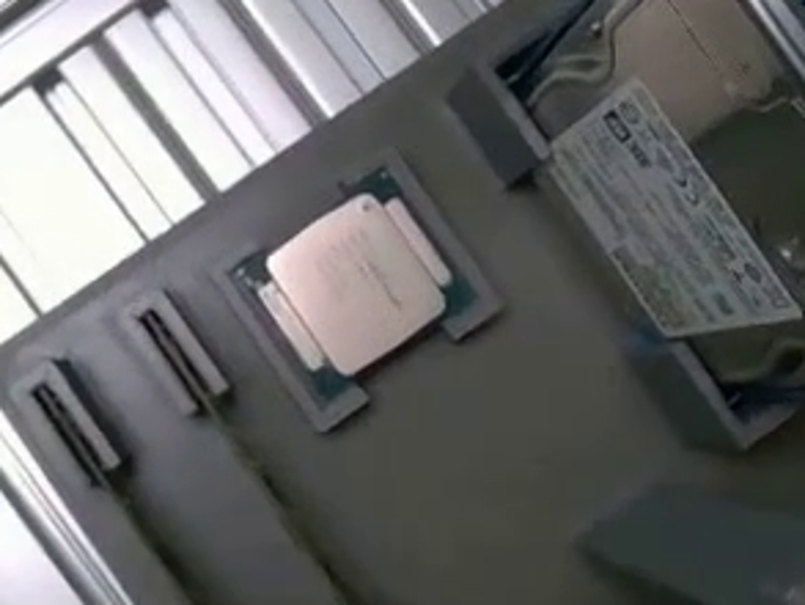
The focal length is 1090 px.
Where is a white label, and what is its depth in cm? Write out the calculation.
Location: (627, 171)
Opposite edges: (586, 115), (737, 329)
Span in the image = sqrt((737 - 586)^2 + (329 - 115)^2) = 262 px
Physical span: about 6.2 cm
Depth = focal length * physical span / span in the image = 1090 * 6.2 / 262 = 25.8 cm
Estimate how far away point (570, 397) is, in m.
0.321
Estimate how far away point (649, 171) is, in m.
0.247
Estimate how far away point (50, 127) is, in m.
0.332
